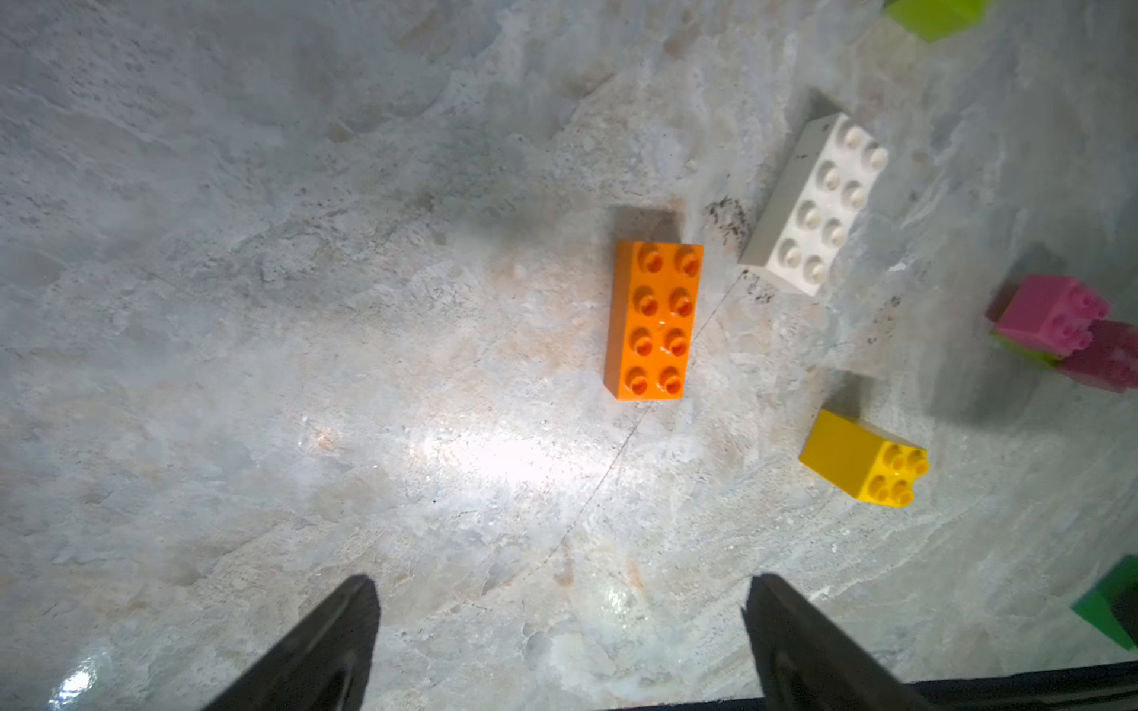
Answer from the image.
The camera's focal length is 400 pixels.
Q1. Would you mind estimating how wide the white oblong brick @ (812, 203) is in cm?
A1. 4 cm

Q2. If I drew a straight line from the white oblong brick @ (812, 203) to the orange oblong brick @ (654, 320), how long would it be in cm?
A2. 8 cm

